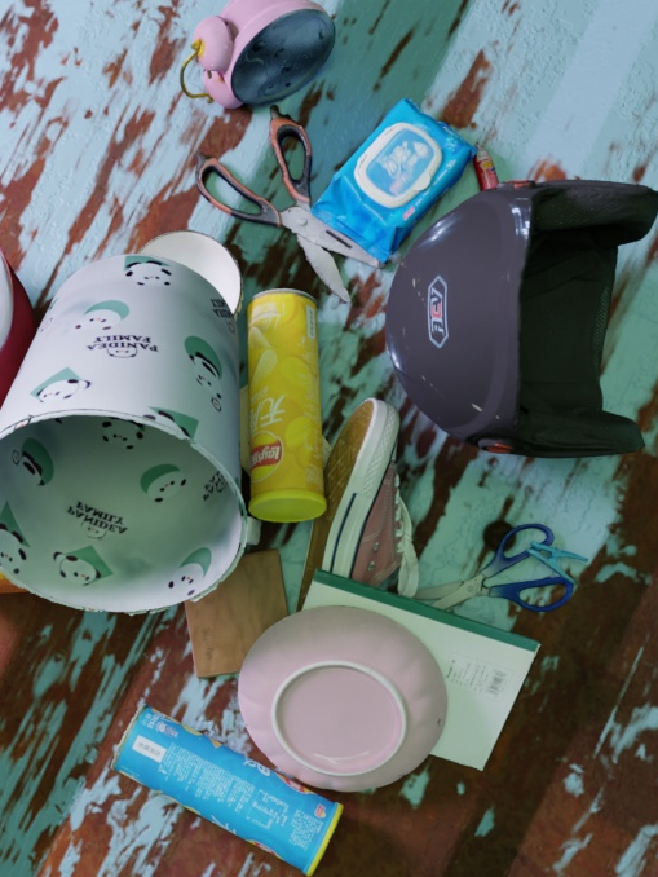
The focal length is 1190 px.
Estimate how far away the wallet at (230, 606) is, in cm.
115.1
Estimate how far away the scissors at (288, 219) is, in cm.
118.8
